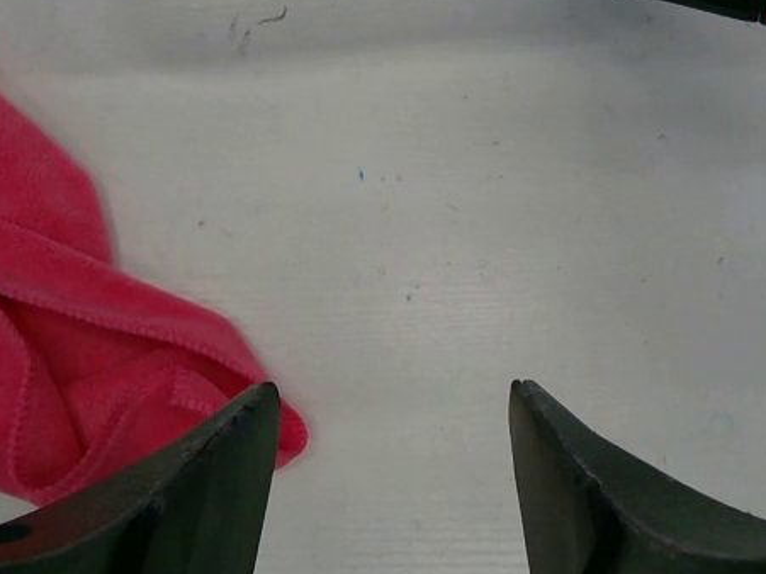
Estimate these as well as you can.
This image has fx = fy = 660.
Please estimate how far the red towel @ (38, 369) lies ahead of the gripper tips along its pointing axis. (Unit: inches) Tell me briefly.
Looks like 2.4 inches.
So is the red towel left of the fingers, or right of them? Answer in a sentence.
I'd say left.
